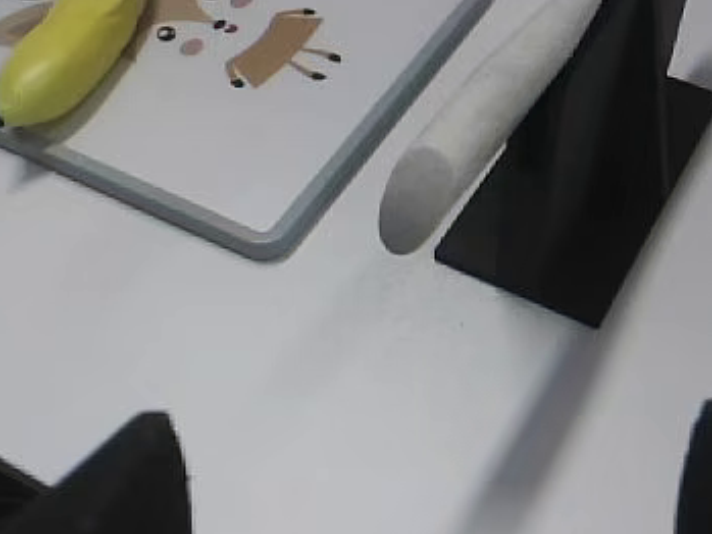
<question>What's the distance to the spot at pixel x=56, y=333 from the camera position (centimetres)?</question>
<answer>41.8 centimetres</answer>
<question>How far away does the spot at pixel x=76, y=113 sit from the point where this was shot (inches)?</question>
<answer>19.2 inches</answer>
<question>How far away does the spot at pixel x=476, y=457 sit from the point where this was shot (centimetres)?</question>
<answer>37.2 centimetres</answer>
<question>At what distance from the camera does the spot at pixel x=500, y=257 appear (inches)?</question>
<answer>15.8 inches</answer>
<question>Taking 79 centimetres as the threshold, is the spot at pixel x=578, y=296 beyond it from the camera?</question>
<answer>no</answer>
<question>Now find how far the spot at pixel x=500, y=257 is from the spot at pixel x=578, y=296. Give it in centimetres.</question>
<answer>3.8 centimetres</answer>
